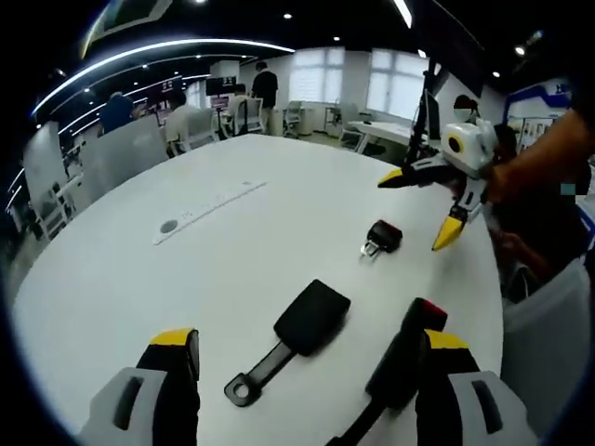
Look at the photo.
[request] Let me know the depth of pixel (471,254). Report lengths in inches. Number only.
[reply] 12.1
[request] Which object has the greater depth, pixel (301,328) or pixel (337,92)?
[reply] pixel (337,92)
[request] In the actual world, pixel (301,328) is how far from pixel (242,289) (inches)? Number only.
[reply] 3.9
